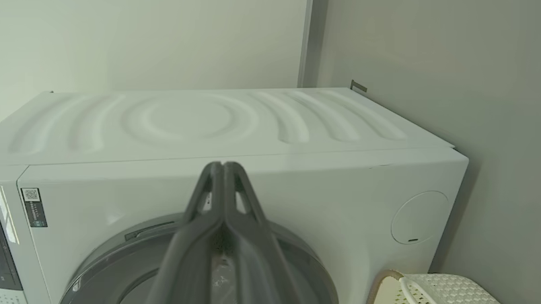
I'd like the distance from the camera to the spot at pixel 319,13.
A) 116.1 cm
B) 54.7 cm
A)
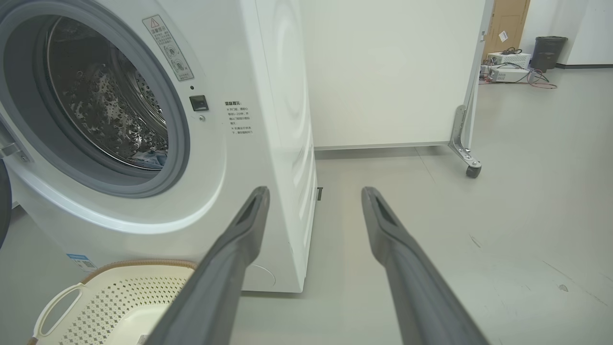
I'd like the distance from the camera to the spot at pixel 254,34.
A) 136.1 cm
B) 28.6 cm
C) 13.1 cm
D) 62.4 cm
B)
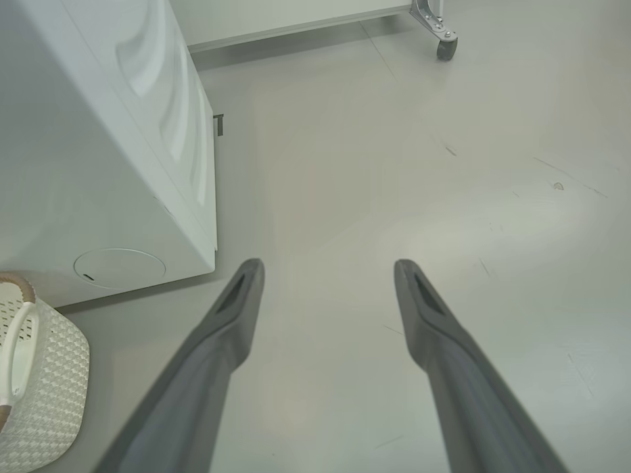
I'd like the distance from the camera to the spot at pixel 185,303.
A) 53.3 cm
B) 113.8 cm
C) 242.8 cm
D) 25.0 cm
A)
